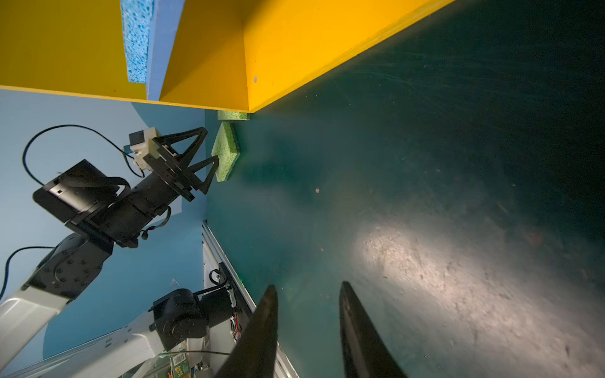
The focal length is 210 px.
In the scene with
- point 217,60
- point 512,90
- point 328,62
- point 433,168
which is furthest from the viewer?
point 217,60

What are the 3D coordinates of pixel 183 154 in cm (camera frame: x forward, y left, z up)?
(34.3, 19.5, 3.1)

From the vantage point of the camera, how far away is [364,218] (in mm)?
192

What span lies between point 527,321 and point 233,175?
1.434 ft

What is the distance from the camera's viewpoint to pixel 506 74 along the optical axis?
0.371 ft

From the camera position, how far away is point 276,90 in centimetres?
27.2

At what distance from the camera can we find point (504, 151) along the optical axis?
0.380 ft

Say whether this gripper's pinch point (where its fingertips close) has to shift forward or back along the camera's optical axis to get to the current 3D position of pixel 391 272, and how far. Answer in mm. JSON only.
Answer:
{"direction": "forward", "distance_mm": 80}

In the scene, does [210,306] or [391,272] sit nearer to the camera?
[391,272]

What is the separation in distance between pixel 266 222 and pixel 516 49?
318mm

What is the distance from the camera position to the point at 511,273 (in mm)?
117

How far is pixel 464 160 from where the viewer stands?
0.130m

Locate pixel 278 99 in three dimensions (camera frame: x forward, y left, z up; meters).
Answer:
(0.291, 0.035, 0.096)

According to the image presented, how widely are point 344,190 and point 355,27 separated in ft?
0.433

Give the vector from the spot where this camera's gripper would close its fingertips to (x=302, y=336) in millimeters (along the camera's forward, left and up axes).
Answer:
(191, 2, -154)

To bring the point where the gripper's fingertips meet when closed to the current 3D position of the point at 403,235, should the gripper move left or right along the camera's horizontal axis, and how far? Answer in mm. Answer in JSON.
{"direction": "right", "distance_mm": 78}

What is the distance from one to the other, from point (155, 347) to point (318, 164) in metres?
0.433

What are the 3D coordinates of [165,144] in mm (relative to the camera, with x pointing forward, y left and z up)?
(333, 217, 44)

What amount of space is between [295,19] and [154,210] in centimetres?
33.5

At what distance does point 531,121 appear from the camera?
0.107m

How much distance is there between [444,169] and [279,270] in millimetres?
261

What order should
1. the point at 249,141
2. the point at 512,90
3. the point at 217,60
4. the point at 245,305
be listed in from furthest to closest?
the point at 245,305
the point at 249,141
the point at 217,60
the point at 512,90

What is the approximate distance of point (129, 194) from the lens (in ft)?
1.073

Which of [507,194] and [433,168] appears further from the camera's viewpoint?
[433,168]

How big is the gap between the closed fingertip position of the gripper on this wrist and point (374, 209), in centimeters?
11.0

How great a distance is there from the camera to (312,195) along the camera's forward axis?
9.74 inches

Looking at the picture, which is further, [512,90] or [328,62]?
[328,62]
